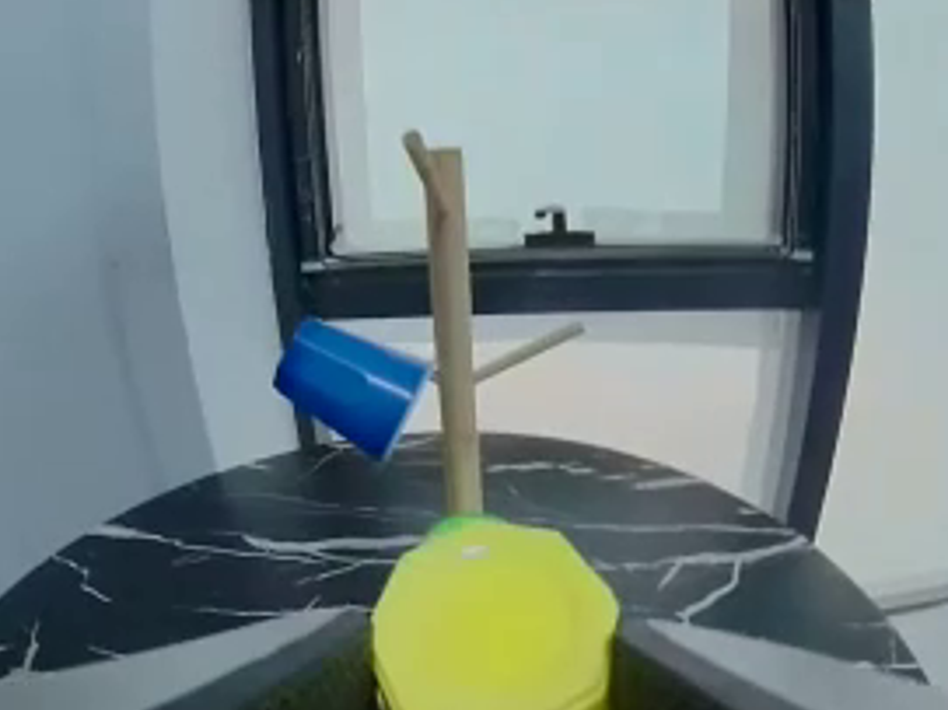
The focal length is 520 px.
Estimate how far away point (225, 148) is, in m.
0.661
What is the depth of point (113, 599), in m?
0.397
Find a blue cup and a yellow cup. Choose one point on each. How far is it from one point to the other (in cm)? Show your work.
Blue cup: at (351, 375), depth ~ 27.8 cm
Yellow cup: at (501, 697), depth ~ 9.4 cm
Gap across the image ~ 9.7 cm
Depth gap = 27.8 - 9.4 = 18.4 cm
Straight-line distance = sqrt(gap across the image**2 + depth gap**2) = sqrt(9.7**2 + 18.4**2) = 20.8 cm
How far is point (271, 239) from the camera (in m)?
0.795
